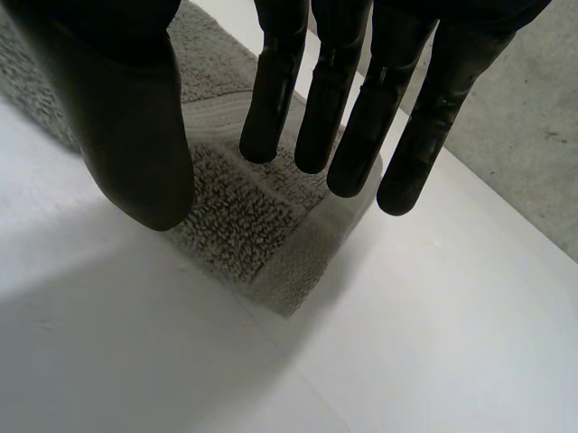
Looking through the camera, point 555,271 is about 0.41 metres away.
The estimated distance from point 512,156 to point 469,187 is 0.11 metres.
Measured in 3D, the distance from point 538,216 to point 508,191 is 0.06 metres.
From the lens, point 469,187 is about 0.49 metres away.
